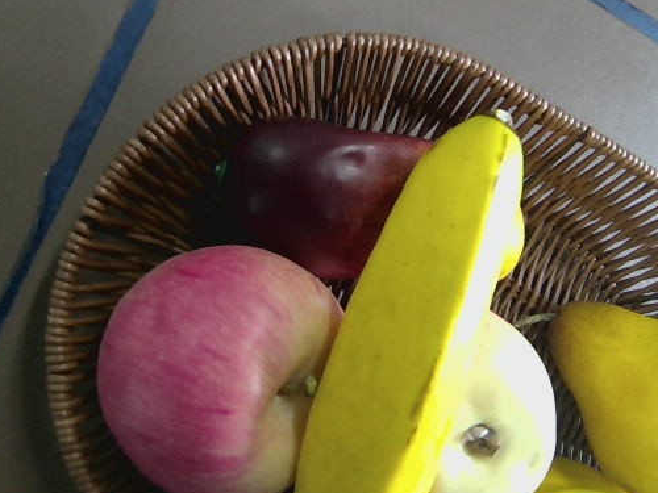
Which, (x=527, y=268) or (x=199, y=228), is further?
(x=527, y=268)

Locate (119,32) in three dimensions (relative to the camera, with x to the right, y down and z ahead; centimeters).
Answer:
(-8.5, -8.7, 24.2)

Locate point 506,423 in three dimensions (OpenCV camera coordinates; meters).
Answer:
(0.059, 0.059, 0.206)

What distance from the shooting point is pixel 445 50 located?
0.754 feet

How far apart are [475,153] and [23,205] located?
17.3 centimetres

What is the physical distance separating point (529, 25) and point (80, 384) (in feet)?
0.82

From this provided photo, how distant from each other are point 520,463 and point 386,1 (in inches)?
7.76

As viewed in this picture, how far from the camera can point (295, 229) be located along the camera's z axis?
0.682 feet

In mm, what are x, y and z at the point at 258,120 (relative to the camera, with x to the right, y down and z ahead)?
(-27, -48, 231)

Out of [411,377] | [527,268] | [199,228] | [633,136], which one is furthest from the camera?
[633,136]

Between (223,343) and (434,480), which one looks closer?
(223,343)

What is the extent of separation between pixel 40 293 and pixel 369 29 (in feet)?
0.58

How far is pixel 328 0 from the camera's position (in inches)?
10.36

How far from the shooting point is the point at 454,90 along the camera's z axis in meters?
0.24

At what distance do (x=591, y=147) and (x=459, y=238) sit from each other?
0.354 ft

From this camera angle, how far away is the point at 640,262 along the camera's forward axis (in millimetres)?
290

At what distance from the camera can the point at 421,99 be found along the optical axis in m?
0.25

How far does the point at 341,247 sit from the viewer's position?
0.686ft

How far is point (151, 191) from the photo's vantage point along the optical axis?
220 mm

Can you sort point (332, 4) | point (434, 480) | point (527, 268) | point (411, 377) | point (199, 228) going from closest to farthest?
point (411, 377), point (434, 480), point (199, 228), point (332, 4), point (527, 268)

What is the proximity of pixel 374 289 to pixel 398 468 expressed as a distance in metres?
0.05

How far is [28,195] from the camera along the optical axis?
0.777ft
